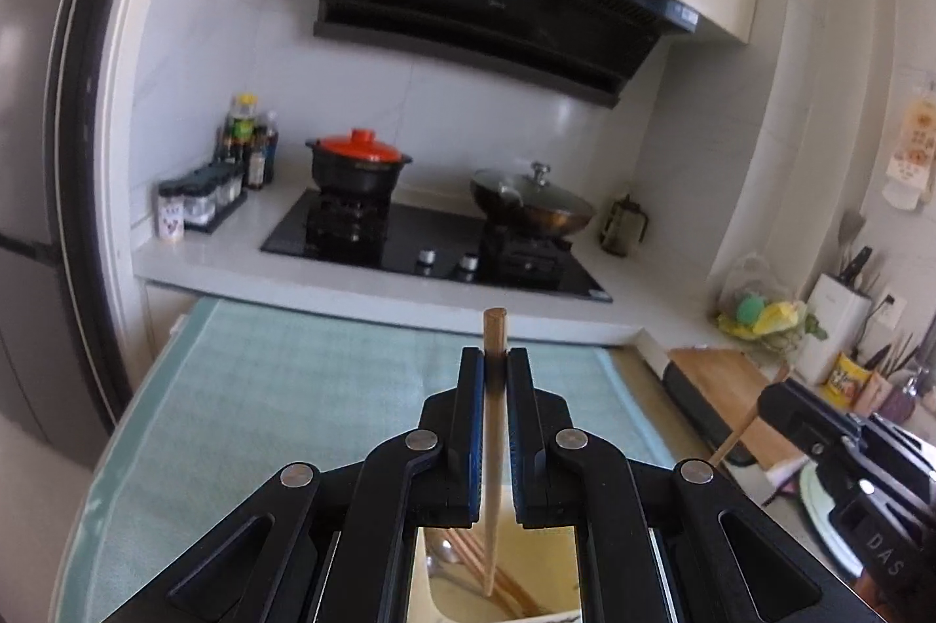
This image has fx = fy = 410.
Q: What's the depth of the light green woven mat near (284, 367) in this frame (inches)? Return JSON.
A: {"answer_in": 20.3}
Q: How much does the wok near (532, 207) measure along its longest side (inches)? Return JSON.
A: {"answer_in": 11.6}
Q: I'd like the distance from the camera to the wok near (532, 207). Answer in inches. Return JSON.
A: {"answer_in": 33.5}
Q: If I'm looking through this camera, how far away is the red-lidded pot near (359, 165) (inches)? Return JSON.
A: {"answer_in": 31.3}
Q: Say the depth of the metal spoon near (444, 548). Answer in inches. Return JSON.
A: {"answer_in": 10.6}
